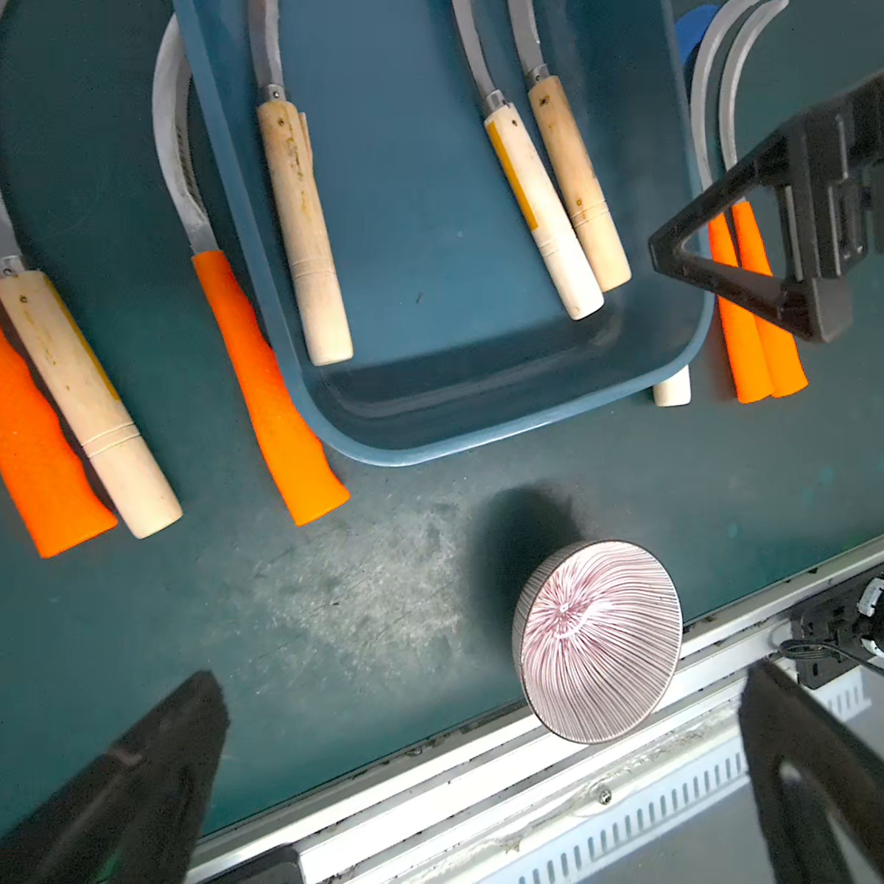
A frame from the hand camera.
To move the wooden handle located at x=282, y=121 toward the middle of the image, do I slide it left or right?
right
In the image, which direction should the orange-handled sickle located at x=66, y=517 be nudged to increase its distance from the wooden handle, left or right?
left
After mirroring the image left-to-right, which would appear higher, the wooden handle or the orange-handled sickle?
the wooden handle
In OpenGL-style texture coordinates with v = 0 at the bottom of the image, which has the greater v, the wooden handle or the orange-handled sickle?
the wooden handle
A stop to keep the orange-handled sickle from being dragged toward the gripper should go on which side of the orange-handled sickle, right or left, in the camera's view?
right
